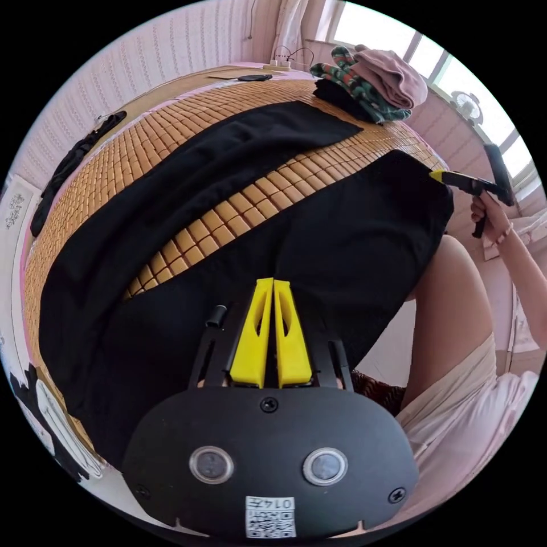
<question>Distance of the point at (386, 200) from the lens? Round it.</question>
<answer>24 centimeters</answer>
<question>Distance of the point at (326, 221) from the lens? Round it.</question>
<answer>21 centimeters</answer>
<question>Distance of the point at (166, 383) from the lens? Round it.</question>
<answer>15 centimeters</answer>
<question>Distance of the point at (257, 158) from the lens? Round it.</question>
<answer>23 centimeters</answer>
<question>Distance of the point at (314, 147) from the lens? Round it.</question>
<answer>27 centimeters</answer>
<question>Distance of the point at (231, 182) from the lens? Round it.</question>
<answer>22 centimeters</answer>
